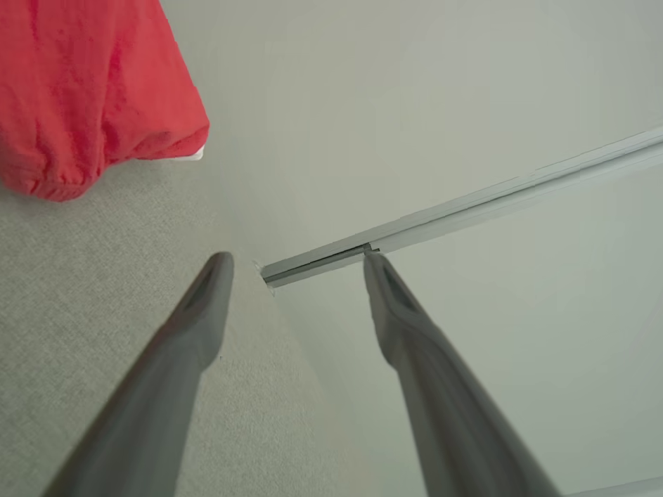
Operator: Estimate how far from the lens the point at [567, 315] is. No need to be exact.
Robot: about 0.83 m
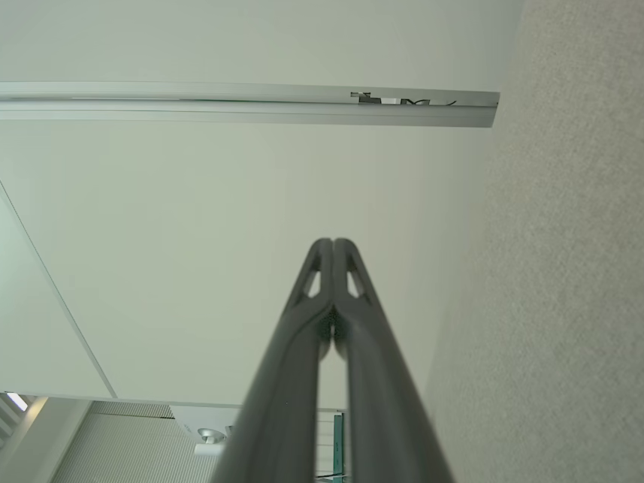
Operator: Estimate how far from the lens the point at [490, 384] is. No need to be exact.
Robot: about 0.33 m
